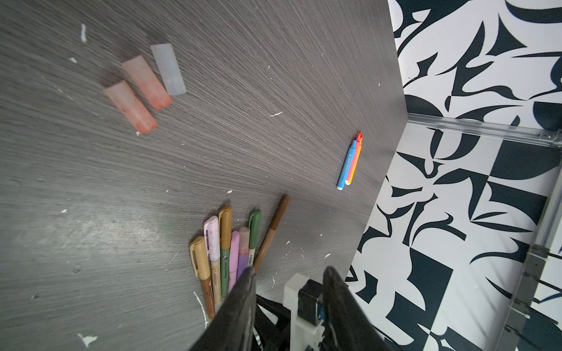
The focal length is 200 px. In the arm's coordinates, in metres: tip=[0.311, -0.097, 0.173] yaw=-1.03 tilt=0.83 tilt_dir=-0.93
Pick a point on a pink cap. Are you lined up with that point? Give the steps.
Pink cap: at (120, 93)
Spot straight below the gripper: (168, 179)
Offset right in the image ≈ -0.021 m
Offset up in the image ≈ 0.076 m
Image right, in the arm's axes = (cos(yaw), sin(yaw)) = (cos(-1.03), sin(-1.03)) = (0.515, -0.857)
Image up, in the arm's axes = (-sin(yaw), cos(yaw)) = (0.857, 0.515)
Move = offset right × image right + offset up × image up = -0.021 × (0.515, -0.857) + 0.076 × (0.857, 0.515) = (0.054, 0.057) m
New position = tip + move = (0.311, -0.097) + (0.054, 0.057) = (0.365, -0.040) m
Length of the move = √(0.054² + 0.057²) = 0.079 m
Lined up (within 0.02 m)? 0.079 ≥ 0.02, so no
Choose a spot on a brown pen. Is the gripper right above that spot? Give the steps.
Brown pen: at (198, 249)
Spot straight below the gripper: (168, 179)
Offset right in the image ≈ 0.011 m
Offset up in the image ≈ -0.087 m
Image right, in the arm's axes = (cos(yaw), sin(yaw)) = (cos(-1.03), sin(-1.03)) = (0.515, -0.857)
Image up, in the arm's axes = (-sin(yaw), cos(yaw)) = (0.857, 0.515)
Move = offset right × image right + offset up × image up = 0.011 × (0.515, -0.857) + (-0.087) × (0.857, 0.515) = (-0.069, -0.054) m
New position = tip + move = (0.311, -0.097) + (-0.069, -0.054) = (0.242, -0.151) m
Length of the move = √((-0.069)² + (-0.054)²) = 0.088 m
Lined up (within 0.02 m)? 0.088 ≥ 0.02, so no
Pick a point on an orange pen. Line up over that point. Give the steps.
Orange pen: at (360, 135)
Spot straight below the gripper: (168, 179)
Offset right in the image ≈ 0.417 m
Offset up in the image ≈ -0.032 m (measured in the arm's xy plane; from this camera angle, the point appears above the landing spot)
Image right, in the arm's axes = (cos(yaw), sin(yaw)) = (cos(-1.03), sin(-1.03)) = (0.515, -0.857)
Image up, in the arm's axes = (-sin(yaw), cos(yaw)) = (0.857, 0.515)
Move = offset right × image right + offset up × image up = 0.417 × (0.515, -0.857) + (-0.032) × (0.857, 0.515) = (0.187, -0.374) m
New position = tip + move = (0.311, -0.097) + (0.187, -0.374) = (0.498, -0.471) m
Length of the move = √(0.187² + (-0.374)²) = 0.418 m
Lined up before moving (within 0.02 m)? 0.418 ≥ 0.02, so no
